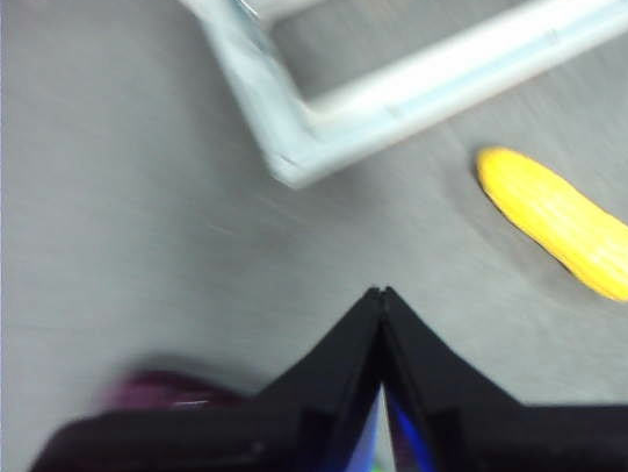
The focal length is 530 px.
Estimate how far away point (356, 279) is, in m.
0.354
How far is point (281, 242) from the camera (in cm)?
36.0
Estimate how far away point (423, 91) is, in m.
0.339
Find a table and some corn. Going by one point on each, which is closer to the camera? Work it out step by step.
Table: at (127, 221), depth ≈ 36.0 cm
Corn: at (569, 223), depth ≈ 32.7 cm
Depths: 32.7 < 36.0
Answer: corn
